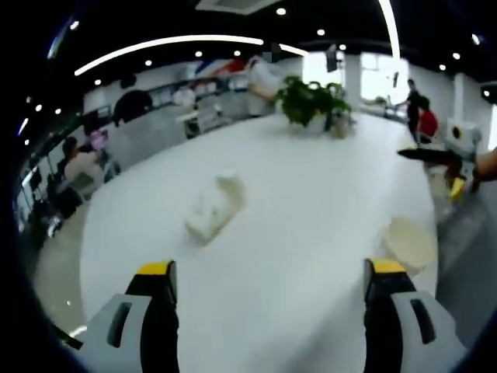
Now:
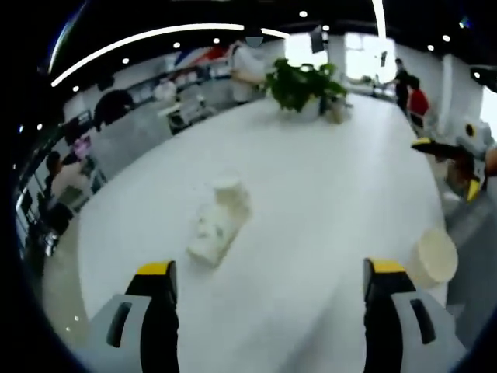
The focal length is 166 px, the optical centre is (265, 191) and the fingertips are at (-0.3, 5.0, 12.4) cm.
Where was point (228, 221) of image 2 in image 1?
[225, 206]
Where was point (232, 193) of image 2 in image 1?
[232, 184]
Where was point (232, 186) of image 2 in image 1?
[232, 177]
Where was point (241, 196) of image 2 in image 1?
[239, 188]
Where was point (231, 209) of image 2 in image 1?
[229, 196]
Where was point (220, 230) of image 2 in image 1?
[216, 210]
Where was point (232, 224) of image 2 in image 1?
[229, 209]
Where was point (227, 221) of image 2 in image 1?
[225, 205]
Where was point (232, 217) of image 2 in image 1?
[230, 203]
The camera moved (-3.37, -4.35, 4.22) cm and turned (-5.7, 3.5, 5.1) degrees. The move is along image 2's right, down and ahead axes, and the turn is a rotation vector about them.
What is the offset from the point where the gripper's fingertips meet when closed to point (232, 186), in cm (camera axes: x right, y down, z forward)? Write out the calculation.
Same point in image 1: (232, 177)
Lens distortion: small
Corrected for the turn = (232, 177) rotated by (5.7, -3.5, -5.1) degrees = (219, 163)
Disparity in y = 163 - 186 = -23 px
Pixels from centre = 163 - 191 = -28 px
Depth = (focal length * move down - pixels from centre * move ahead) / disparity = (166 * (-4.35) - (-28) * 4.22) / (-23) = (-722.1 - (-118.16)) / (-23) = -603.94 / (-23) = 26.3 cm
Right of the camera = (x - centre x) * depth / focal length = (232 - 265) * 26.3 / 166 = -5.2 cm
Down from the camera = (y - centre y) * depth / focal length = (186 - 191) * 26.3 / 166 = -0.8 cm
From the fingertips = (right, down, depth) - fingertips = (-5.2, -0.8, 26.3) - (-0.3, 5.0, 12.4) = (-4.9, -5.8, 13.9) cm
If I closed now, would that point be between the fingertips? no
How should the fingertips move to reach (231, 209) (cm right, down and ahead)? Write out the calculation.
Same point in image 1: (229, 196)
Lens distortion: small
Corrected for the turn = (229, 196) rotated by (5.7, -3.5, -5.1) degrees = (218, 183)
Disparity in y = 183 - 209 = -26 px
Pixels from centre = 183 - 191 = -8 px
Depth = (focal length * move down - pixels from centre * move ahead) / disparity = (166 * (-4.35) - (-8) * 4.22) / (-26) = (-722.1 - (-33.76)) / (-26) = -688.34 / (-26) = 26.5 cm
Right of the camera: about -5.6 cm
Down from the camera: about 3.0 cm
From the fingertips = (right, down, depth) - fingertips = (-5.6, 3.0, 26.5) - (-0.3, 5.0, 12.4) = (-5.3, -2.0, 14.1) cm
If I closed now, would that point be between the fingertips? no
